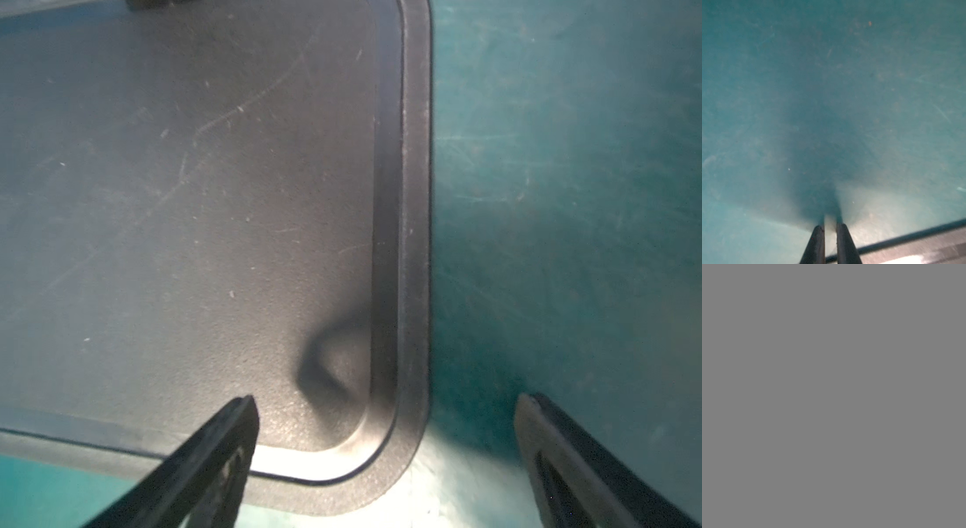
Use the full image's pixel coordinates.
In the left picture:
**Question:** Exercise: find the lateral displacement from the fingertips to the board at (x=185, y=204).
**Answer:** 87 millimeters to the left

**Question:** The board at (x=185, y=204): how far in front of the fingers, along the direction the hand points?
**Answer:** ~58 millimeters

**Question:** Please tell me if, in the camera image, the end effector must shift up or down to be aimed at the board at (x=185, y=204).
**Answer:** up

